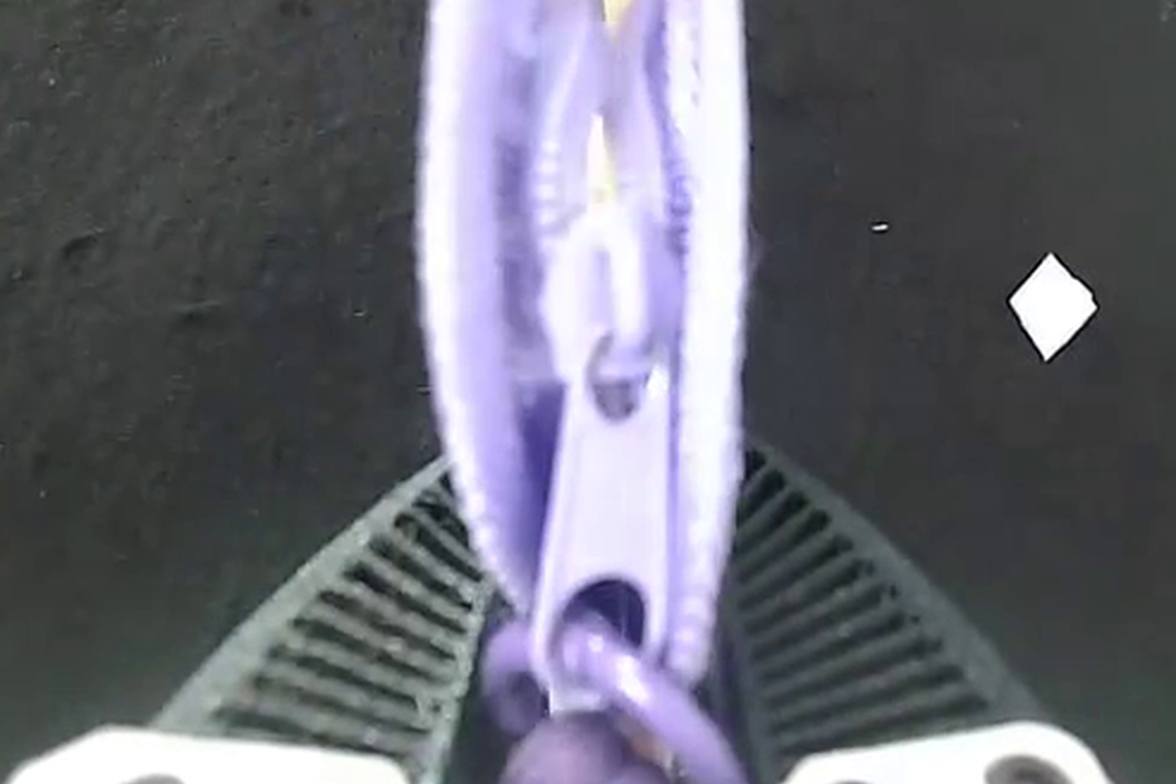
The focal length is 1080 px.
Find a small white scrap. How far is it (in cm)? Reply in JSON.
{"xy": [1050, 307], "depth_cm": 31.7}
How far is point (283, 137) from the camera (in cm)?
28.9
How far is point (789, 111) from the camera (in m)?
0.315
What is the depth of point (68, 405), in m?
0.269
